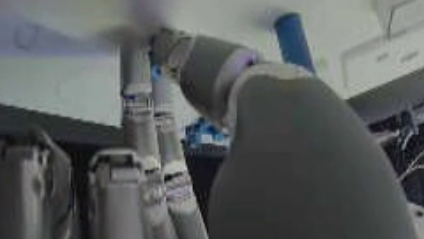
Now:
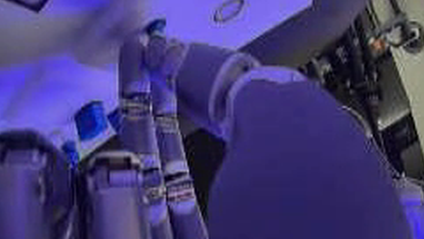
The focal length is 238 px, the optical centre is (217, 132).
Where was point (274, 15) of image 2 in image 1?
[419, 63]
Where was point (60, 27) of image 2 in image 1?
[355, 43]
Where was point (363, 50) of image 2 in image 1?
out of view
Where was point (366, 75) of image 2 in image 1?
out of view
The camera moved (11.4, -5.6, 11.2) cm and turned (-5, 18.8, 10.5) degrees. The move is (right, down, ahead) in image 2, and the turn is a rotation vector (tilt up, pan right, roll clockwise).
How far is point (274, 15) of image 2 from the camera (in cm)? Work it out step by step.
Match in image 1: (419, 63)
Lens distortion: too large to triangulate
Depth ~ 21.1 cm
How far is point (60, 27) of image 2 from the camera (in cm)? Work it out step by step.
Match in image 1: (355, 43)
Lens distortion: too large to triangulate
Depth ~ 9.0 cm
